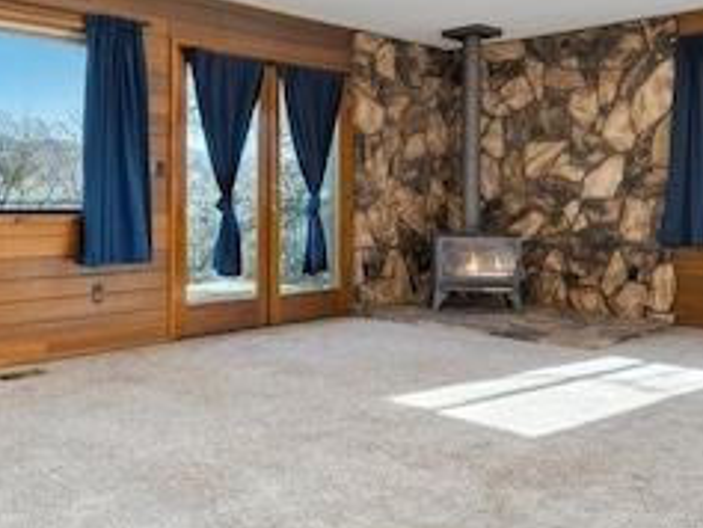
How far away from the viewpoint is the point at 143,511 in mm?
2461

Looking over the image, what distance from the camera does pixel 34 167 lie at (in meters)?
4.54

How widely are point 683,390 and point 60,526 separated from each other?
3348 mm

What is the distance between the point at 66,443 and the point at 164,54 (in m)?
3.01

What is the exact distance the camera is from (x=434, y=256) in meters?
6.92

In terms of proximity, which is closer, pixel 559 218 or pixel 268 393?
pixel 268 393

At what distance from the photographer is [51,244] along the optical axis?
4571 mm

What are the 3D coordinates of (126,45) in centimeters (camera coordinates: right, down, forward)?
(-151, -145, 479)

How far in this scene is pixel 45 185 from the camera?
181 inches

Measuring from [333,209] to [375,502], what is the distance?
13.7ft

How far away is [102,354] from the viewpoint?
190 inches

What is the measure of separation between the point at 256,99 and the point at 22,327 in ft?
8.11

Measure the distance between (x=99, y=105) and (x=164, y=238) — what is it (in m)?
1.06

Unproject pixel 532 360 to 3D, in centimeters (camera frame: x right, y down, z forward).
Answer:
(106, 57, 511)

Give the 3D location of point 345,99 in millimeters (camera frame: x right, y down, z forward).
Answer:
(-105, -1438, 6590)

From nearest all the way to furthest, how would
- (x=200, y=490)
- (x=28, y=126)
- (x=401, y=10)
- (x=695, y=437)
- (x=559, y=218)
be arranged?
(x=200, y=490) < (x=695, y=437) < (x=28, y=126) < (x=401, y=10) < (x=559, y=218)

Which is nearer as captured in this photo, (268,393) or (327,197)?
(268,393)

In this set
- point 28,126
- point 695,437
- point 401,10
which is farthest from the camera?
point 401,10

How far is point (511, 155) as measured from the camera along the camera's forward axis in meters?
7.40

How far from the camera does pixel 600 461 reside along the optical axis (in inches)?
126

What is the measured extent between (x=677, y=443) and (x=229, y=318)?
10.6 ft

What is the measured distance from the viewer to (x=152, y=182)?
16.8 ft
